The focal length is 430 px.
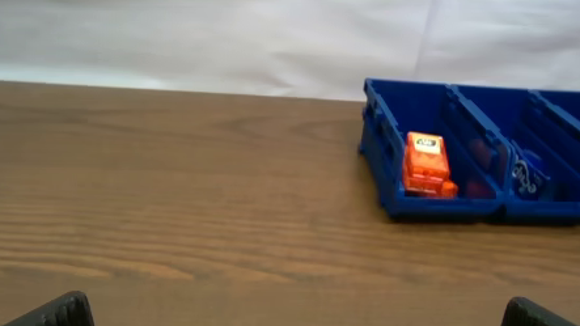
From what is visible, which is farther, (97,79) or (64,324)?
(97,79)

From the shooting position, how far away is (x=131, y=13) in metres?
0.552

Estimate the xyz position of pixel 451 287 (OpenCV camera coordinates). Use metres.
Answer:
(0.126, 0.098, 0.331)

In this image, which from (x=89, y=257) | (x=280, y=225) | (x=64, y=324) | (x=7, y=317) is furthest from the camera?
(x=280, y=225)

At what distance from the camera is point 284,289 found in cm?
31.7

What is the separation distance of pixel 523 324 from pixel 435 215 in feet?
1.064

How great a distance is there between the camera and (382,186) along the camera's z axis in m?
0.403

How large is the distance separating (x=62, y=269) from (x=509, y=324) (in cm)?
31.8

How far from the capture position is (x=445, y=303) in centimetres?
31.8

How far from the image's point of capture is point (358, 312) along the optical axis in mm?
304

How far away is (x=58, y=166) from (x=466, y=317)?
0.398 meters

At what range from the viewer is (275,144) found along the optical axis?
19.66 inches

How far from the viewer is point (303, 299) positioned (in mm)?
311

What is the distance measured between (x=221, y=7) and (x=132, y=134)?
202 mm

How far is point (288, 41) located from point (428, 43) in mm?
193

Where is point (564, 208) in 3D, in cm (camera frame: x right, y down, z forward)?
(24.9, 4.2, 38.2)

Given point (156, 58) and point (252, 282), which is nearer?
point (252, 282)

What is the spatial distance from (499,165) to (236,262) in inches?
9.50

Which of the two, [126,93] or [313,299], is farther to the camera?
[126,93]

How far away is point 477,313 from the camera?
12.28 inches

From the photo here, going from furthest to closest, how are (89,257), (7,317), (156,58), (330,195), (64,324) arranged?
(156,58), (330,195), (89,257), (7,317), (64,324)

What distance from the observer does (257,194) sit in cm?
41.5

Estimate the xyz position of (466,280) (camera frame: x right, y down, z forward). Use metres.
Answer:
(0.142, 0.095, 0.340)
